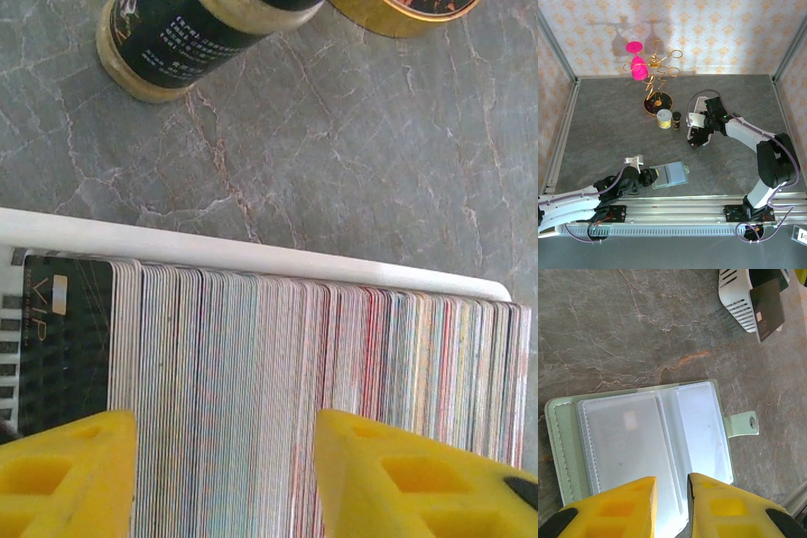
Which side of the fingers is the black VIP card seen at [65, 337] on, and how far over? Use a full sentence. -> The sideways correction needed to align the end effector with the black VIP card seen at [65, 337] is 4.0 cm to the left.
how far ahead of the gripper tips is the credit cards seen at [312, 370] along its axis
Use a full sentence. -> The gripper's remaining advance to be level with the credit cards seen at [312, 370] is 3.9 cm.
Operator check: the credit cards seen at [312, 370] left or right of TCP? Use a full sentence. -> In the photo, the credit cards seen at [312, 370] is found to the right of the gripper.
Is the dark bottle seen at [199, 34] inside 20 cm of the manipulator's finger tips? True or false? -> True.
